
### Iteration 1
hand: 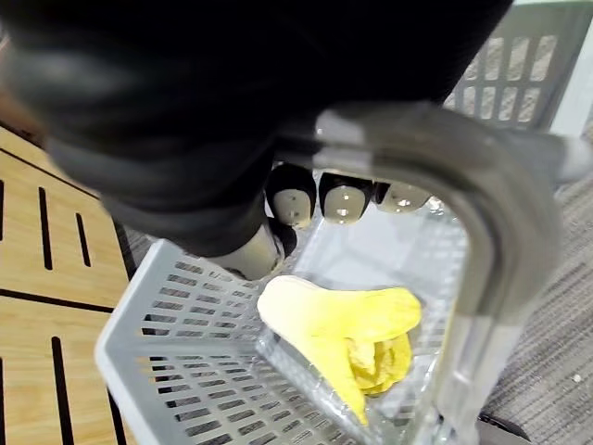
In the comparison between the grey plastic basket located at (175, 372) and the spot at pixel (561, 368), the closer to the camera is the grey plastic basket located at (175, 372).
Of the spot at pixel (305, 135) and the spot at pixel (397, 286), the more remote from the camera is the spot at pixel (397, 286).
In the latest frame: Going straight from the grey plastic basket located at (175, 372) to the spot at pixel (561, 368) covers 59.1 centimeters.
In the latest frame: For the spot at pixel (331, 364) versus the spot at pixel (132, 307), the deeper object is the spot at pixel (331, 364).

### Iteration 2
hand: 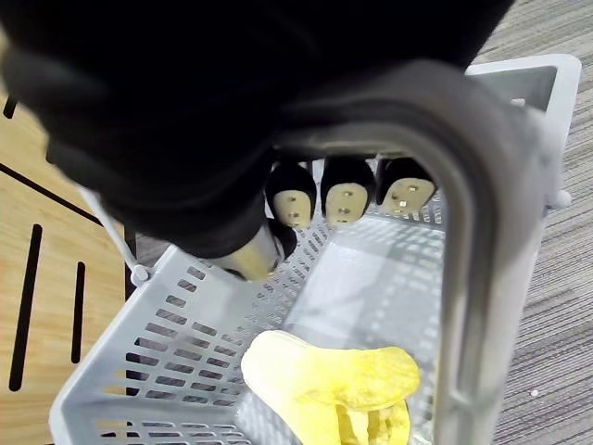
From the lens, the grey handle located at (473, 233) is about 5.8 centimeters away.
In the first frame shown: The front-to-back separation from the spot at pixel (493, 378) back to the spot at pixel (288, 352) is 27.3 centimeters.
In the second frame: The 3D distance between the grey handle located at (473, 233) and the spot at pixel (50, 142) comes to 8.5 centimeters.

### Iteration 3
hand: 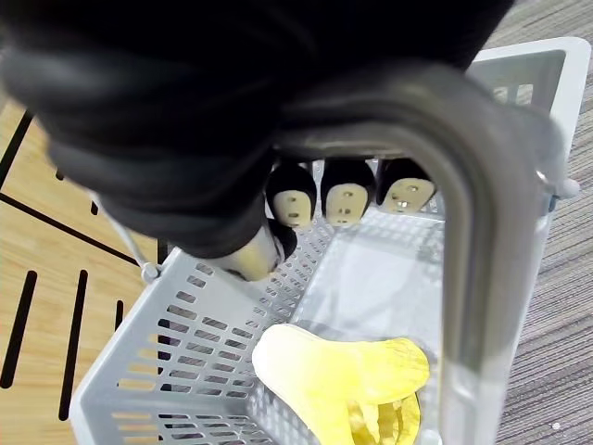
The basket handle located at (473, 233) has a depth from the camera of 5.8 centimeters.
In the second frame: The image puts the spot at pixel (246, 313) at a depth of 31.1 centimeters.
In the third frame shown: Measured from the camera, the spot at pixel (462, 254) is 6.1 centimeters away.
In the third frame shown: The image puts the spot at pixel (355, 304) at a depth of 34.1 centimeters.
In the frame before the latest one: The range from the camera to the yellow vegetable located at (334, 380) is 25.8 centimeters.
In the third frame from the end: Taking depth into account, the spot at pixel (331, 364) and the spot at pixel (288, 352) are 7.8 centimeters apart.
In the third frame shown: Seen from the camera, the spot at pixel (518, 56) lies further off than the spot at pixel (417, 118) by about 12.2 centimeters.
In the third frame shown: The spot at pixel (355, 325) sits 32.7 centimeters from the camera.
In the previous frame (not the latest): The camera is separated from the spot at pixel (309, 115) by 6.2 centimeters.
